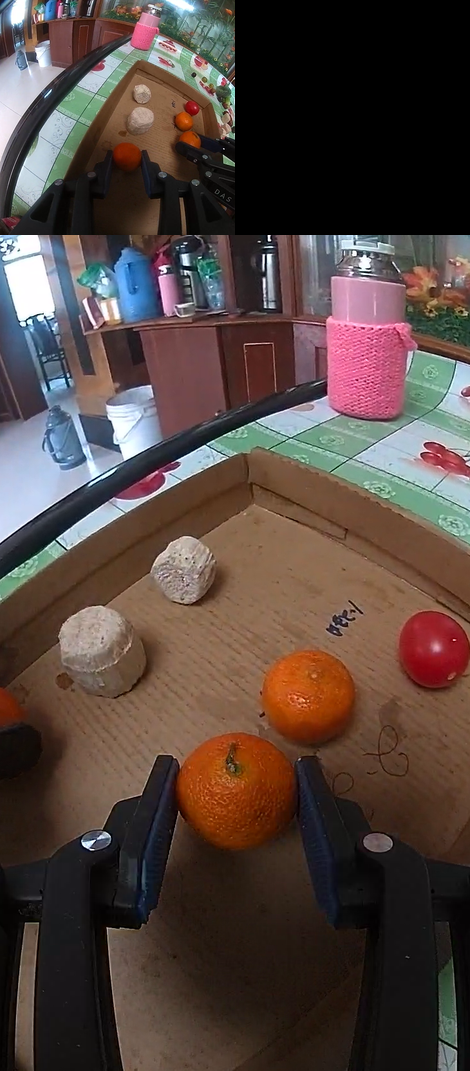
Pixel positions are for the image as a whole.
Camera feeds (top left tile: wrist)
(1) 5 centimeters wide hole, the orange at pixel (x=127, y=156) pass or not
Reply YES or NO.
Solution: YES
(2) In terms of depth, which comes first from the camera: the shallow cardboard tray at pixel (x=164, y=76) or the orange at pixel (x=127, y=156)? Reply in plain English.
Solution: I'd say the orange.
